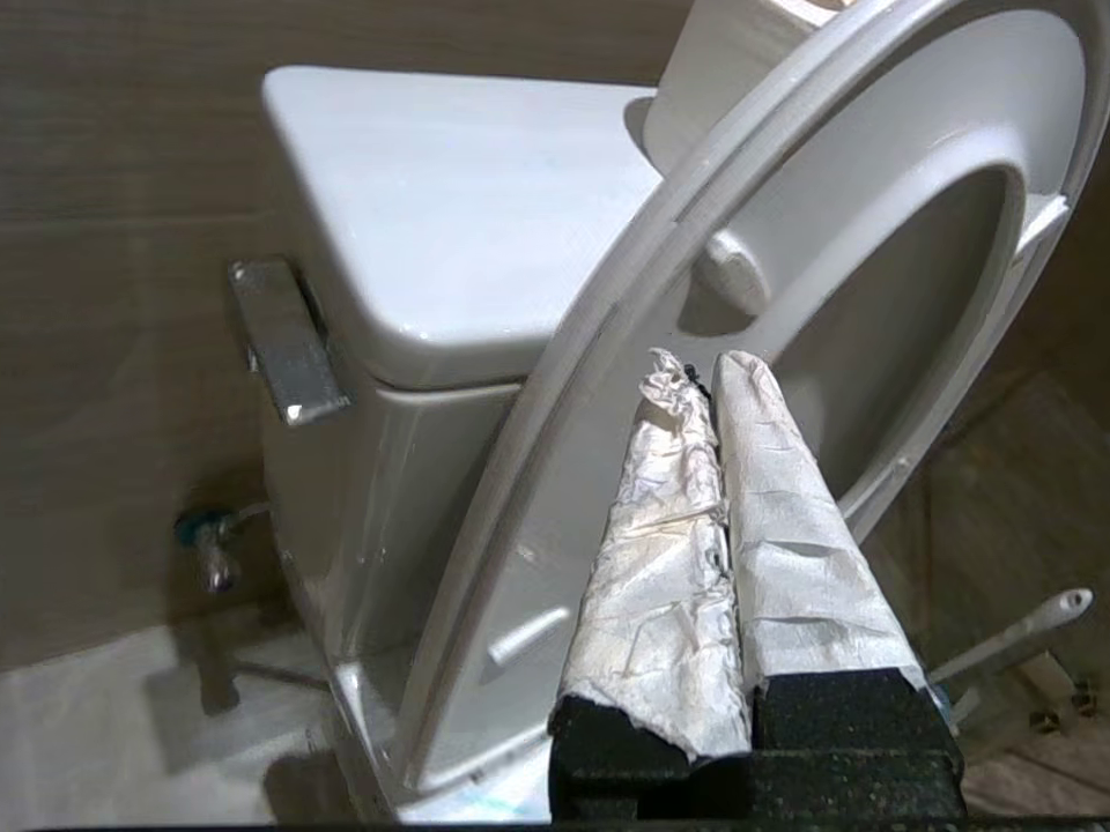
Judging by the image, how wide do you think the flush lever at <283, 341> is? 27 millimetres
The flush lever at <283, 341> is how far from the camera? 294 millimetres
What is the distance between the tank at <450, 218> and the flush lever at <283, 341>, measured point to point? 82 millimetres
